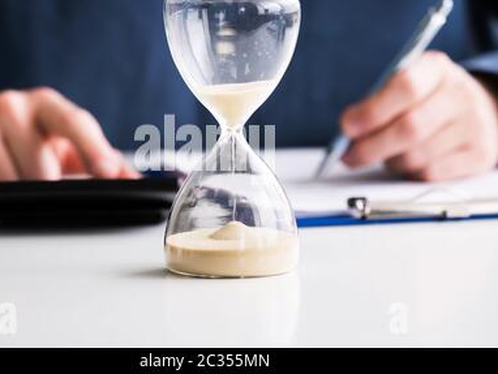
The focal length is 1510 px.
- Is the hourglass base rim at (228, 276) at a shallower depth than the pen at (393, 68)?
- yes
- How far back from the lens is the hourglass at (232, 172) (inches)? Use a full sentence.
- The distance between the lens and the hourglass at (232, 172) is 28.7in.
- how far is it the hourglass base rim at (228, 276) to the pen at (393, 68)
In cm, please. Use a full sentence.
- Taking depth into account, the hourglass base rim at (228, 276) and the pen at (393, 68) are 32.1cm apart.
